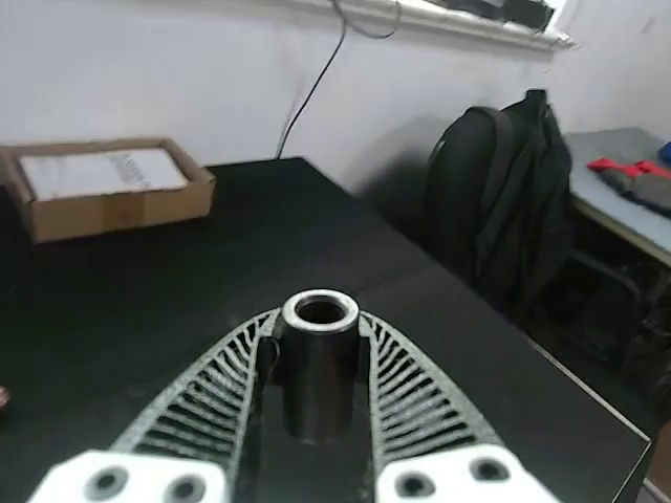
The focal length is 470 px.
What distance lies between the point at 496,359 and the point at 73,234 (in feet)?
1.536

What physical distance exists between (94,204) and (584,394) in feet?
1.824

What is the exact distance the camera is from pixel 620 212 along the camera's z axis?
102.1 centimetres

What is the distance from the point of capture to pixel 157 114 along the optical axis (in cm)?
60.0

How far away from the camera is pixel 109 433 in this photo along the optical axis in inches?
13.42

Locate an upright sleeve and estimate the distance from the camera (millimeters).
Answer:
(318, 381), 123 millimeters

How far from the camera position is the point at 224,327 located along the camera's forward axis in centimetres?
45.0

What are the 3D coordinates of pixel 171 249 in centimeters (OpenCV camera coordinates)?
(-17.4, 0.6, 51.9)

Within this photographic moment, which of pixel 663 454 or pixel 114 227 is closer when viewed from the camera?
pixel 114 227

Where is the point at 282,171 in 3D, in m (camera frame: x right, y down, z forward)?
(-0.075, -0.113, 0.734)

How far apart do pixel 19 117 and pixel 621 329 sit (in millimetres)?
1217

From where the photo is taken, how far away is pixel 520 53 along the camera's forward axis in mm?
1011

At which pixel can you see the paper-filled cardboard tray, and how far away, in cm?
(127, 209), 52.6 cm

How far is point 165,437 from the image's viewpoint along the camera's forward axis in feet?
0.282

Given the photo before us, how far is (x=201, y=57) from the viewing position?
59.2cm

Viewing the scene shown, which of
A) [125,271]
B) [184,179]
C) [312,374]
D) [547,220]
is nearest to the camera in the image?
[312,374]

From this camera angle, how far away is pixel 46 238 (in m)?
0.483

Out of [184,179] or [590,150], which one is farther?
[590,150]

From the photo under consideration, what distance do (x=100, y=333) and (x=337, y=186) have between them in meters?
0.429
